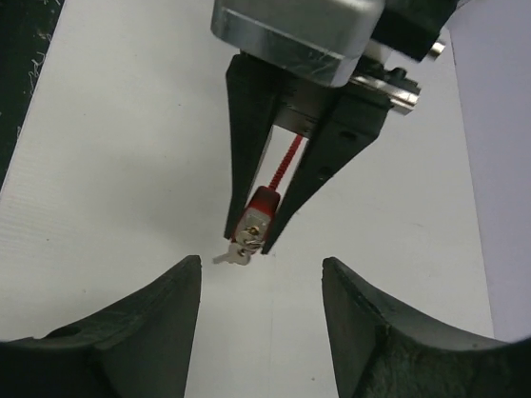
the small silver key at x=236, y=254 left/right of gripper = Left
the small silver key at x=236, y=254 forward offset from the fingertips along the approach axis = 4.8 centimeters
